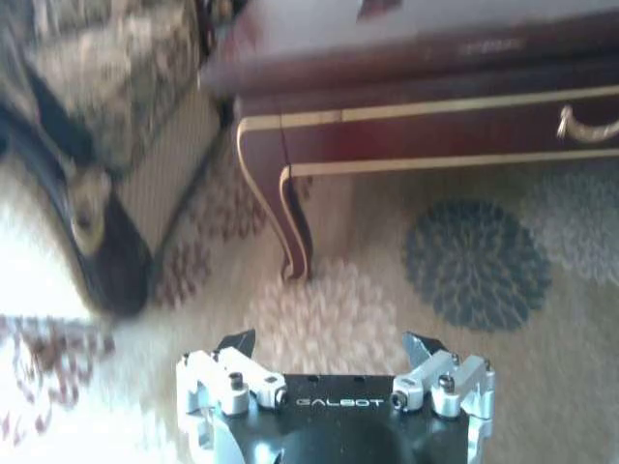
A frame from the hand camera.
Give me the range from the camera to the point at (229, 287). Answer in a sentence.
Answer:
The point at (229, 287) sits about 37.7 inches away.
Give me the depth of the point at (439, 191). Tell me briefly.
Answer:
Around 40.0 inches.
Is the point at (515, 348) or the point at (477, 144) the nearer one? Answer in a sentence.
Answer:
The point at (477, 144) sits closer.
Please tell me whether the point at (506, 292) or the point at (217, 198) is farther from the camera. Answer in a sentence.
Answer:
That's the point at (217, 198).
Determine the distance from the point at (515, 348) to the point at (506, 292). Answer in a sentence.
Answer:
My estimate is 4.7 inches.
What's the distance from my viewpoint to the point at (183, 181)? Answer in a sentence.
Answer:
I'd say 45.5 inches.
